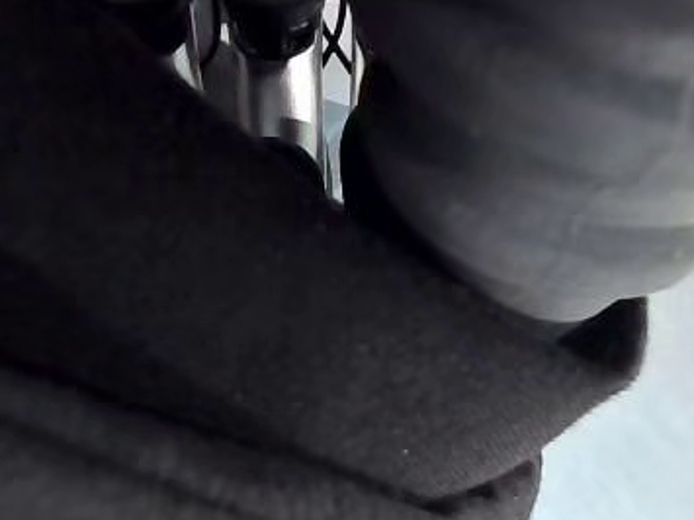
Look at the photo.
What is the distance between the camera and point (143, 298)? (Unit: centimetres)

Maybe 5.9 cm.

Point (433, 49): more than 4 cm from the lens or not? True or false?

true

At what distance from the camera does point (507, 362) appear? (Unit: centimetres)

Point (507, 362) sits about 6.9 cm away.

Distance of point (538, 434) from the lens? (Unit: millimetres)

Its depth is about 74 mm.

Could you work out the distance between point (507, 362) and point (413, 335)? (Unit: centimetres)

Around 1.3 cm.

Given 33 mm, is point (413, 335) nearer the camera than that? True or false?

false

